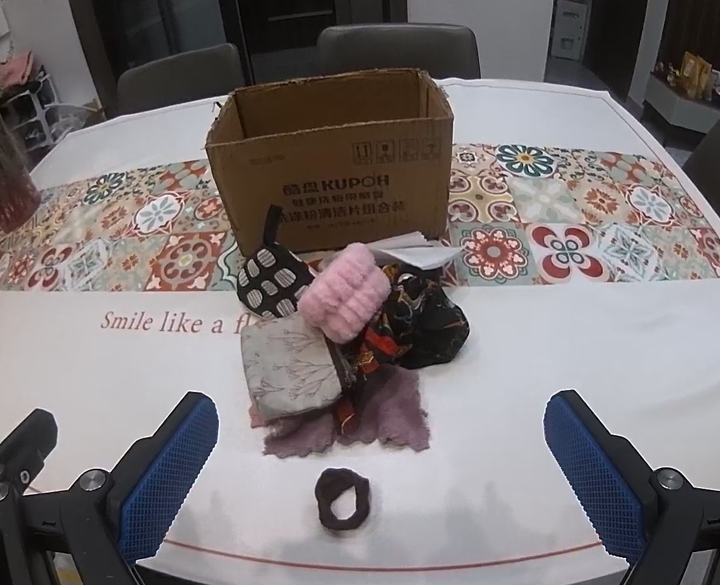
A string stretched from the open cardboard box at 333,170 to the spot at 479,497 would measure 0.312 metres.
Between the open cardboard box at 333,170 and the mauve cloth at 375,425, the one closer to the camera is the mauve cloth.
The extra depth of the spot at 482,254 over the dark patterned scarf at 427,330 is 0.095 metres.
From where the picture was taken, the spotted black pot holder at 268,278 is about 0.363 metres away.
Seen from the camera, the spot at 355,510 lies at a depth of 0.273 metres.
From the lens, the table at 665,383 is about 0.300 metres away.
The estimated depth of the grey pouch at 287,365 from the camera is 0.322 metres.
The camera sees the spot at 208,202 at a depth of 0.538 metres.
